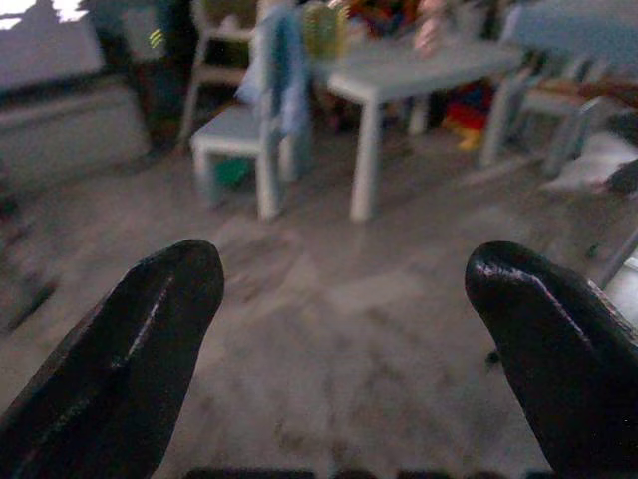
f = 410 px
What's the distance to the spot at 380,379 from the camera position?
Answer: ~93.7 cm
how far apart the spot at 380,379 and the spot at 531,266
Answer: ~91.4 cm
What distance separates the spot at 266,159 from the camera?
Answer: ~132.2 cm
How much farther off is the spot at 319,325 than the spot at 531,266?
Answer: ~97.4 cm
Where along the depth axis is the spot at 321,363, counting from the camera?
Answer: ~97.3 cm
Tell me the distance between the spot at 319,325 and the spot at 321,363.
Answer: ~11.2 cm
Depth-wise, which is further back, the spot at 542,330 or the spot at 205,434?
Answer: the spot at 205,434
